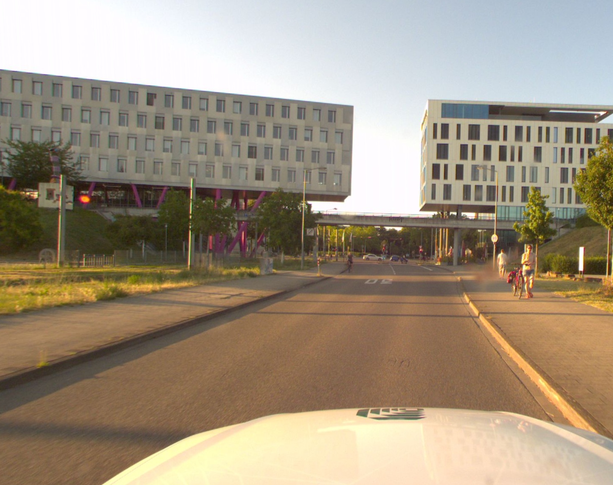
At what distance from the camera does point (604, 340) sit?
6.15m

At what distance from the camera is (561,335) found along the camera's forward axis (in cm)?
667

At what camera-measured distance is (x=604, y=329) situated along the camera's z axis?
23.2ft

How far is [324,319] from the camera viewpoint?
10.3 metres

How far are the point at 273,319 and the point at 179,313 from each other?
2320 millimetres

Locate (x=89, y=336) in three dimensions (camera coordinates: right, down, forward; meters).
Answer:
(-3.72, 1.65, 8.16)

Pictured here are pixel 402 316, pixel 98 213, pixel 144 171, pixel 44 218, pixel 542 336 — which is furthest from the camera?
pixel 144 171

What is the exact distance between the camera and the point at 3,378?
5640 mm

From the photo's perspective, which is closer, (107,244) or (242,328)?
(242,328)

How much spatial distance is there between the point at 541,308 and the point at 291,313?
22.1 ft

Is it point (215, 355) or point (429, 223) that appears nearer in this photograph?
point (215, 355)

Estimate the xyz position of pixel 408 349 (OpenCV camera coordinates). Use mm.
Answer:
(1767, 1803, 6766)

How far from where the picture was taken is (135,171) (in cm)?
8101

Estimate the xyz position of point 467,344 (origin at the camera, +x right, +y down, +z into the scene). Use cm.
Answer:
(286, 177, 683)

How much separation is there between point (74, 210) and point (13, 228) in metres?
18.5

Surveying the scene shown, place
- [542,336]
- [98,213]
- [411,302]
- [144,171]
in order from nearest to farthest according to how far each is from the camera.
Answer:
[542,336]
[411,302]
[98,213]
[144,171]

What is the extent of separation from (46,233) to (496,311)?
51.0 m

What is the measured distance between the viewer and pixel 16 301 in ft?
40.9

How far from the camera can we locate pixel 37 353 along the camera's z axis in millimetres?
6857

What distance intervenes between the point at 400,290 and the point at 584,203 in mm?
8228

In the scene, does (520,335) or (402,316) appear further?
(402,316)

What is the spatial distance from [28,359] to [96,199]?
3211 inches

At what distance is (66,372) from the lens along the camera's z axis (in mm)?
6304
